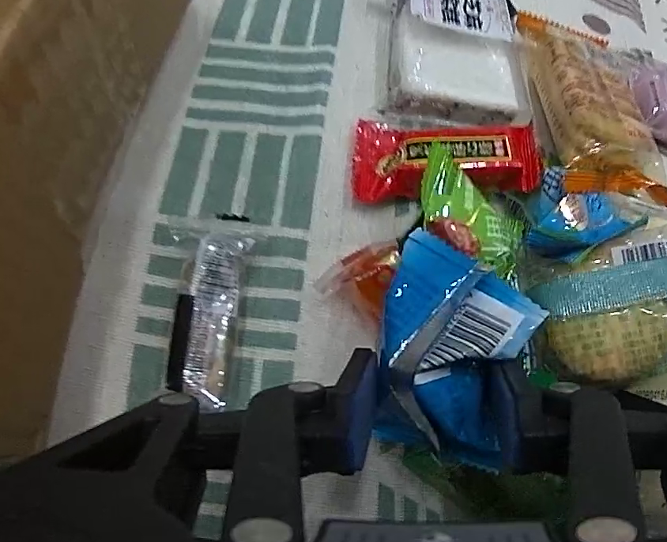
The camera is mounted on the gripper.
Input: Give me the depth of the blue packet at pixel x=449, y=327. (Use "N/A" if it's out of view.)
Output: Around 13.9 centimetres.
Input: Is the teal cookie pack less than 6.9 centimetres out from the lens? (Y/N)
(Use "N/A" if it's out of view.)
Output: N.
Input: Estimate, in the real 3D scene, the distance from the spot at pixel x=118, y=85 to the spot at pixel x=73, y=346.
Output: Around 8.2 centimetres.
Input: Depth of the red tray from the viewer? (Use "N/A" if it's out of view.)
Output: N/A
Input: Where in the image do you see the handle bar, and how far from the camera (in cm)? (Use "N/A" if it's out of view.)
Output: N/A
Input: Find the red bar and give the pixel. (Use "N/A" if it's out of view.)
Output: x=388, y=164
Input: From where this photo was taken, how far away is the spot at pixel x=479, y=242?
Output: Around 17.2 centimetres.
